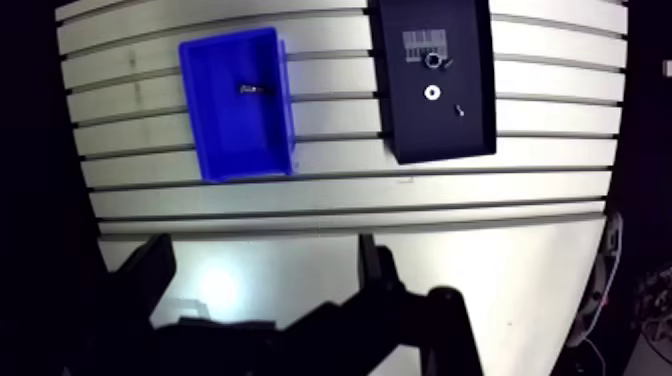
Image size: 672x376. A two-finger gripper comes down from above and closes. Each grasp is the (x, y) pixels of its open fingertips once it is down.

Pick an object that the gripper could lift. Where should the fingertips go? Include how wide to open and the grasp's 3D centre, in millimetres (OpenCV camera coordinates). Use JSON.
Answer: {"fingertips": [[181, 117], [226, 108]], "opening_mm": 57, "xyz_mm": [-144, -95, 405]}

